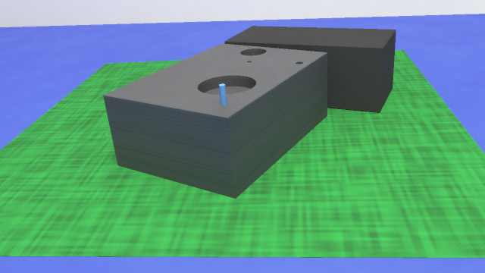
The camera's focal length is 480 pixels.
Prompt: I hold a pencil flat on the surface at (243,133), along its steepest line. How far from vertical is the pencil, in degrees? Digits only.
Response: 0

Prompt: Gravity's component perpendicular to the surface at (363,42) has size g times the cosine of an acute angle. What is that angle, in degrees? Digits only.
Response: 1

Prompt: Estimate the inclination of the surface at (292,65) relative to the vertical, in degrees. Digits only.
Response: 89

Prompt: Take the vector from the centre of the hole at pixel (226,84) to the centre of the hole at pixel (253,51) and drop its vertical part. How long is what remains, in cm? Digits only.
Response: 8.5

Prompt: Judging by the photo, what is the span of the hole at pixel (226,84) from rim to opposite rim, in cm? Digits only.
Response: 4.2

